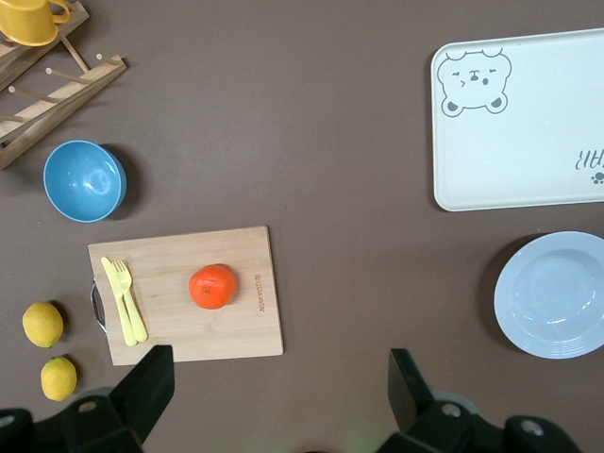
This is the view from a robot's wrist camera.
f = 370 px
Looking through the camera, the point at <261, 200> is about 0.638 m away.
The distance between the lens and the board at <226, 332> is 0.669 m.
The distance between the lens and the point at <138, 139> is 0.635 m.
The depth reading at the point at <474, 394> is 0.672 m.
